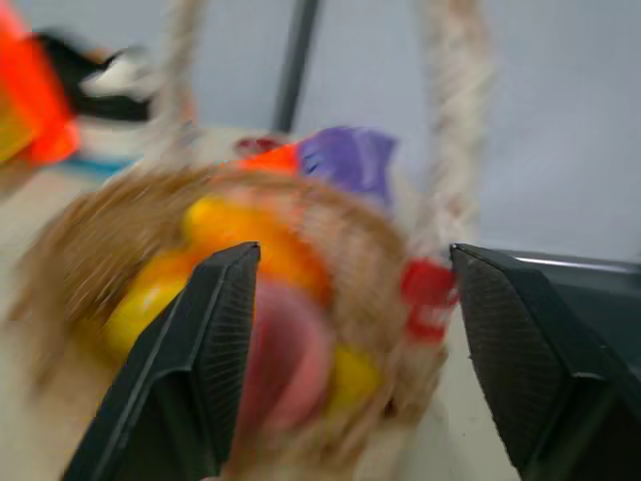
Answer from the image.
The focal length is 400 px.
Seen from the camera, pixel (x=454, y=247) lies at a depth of 0.104 m.
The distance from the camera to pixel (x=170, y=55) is 0.191 m.
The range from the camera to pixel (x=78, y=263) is 0.212 m.
